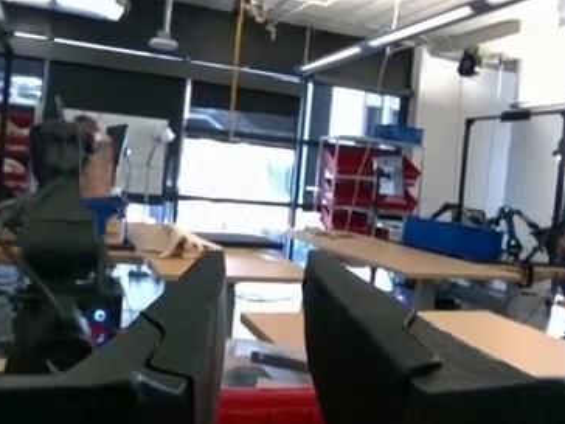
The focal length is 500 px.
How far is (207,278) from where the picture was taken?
0.089m

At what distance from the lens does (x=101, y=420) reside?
3.5cm

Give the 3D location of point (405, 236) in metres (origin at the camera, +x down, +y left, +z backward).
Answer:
(0.159, -0.806, -3.502)

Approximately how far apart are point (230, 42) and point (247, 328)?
4.187 m

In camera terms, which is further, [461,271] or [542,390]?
[461,271]

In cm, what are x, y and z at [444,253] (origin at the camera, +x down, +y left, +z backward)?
(24.8, -97.0, -322.4)

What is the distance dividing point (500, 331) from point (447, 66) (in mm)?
4441

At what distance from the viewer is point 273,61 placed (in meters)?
4.998

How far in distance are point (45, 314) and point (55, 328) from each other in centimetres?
1.6

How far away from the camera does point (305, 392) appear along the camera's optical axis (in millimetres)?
401

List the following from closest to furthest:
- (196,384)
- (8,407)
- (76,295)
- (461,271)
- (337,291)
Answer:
(8,407) < (196,384) < (337,291) < (76,295) < (461,271)

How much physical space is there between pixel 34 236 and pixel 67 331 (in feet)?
0.338

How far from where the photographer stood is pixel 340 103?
17.113 feet

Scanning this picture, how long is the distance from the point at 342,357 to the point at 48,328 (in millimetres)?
380

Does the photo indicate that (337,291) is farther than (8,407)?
Yes

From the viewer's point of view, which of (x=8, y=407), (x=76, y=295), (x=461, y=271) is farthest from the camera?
(x=461, y=271)

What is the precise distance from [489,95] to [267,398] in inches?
212.29

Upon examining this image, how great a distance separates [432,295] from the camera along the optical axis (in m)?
2.907

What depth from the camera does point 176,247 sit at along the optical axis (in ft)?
7.573

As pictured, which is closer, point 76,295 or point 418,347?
point 418,347

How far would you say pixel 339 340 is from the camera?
8.3 cm

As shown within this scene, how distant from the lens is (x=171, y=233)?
7.782 feet

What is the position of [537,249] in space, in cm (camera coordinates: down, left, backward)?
(21.2, -148.3, -317.0)
